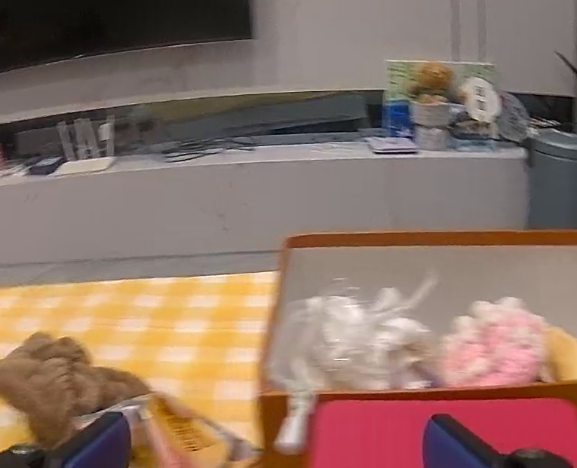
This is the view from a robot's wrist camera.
(1) Based on this photo, what's the distance between the white wrapped toy at (x=356, y=338) and the crinkly packet at (x=190, y=443)?
Solution: 12.2 centimeters.
(2) Based on this photo, what's the distance between the grey bin at (x=563, y=179) and the brown knitted toy at (x=62, y=383)?
Solution: 150.9 centimeters.
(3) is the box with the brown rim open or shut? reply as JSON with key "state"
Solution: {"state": "open"}
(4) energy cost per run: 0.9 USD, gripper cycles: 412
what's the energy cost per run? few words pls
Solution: 0.9 USD per run
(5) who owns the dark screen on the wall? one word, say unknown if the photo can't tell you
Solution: Unknown
(6) Range to the crinkly packet at (x=190, y=443)?
Solution: 32.4 centimeters.
(7) Which is closest to the camera between the spot at (x=109, y=101) and the brown knitted toy at (x=62, y=383)?
Solution: The brown knitted toy at (x=62, y=383).
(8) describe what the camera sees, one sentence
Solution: A table with a yellow-and-white checked cloth holds a fuzzy brown item and a brown-rimmed box with soft items inside, with a long white ledge of odds and ends and a dark screen behind.
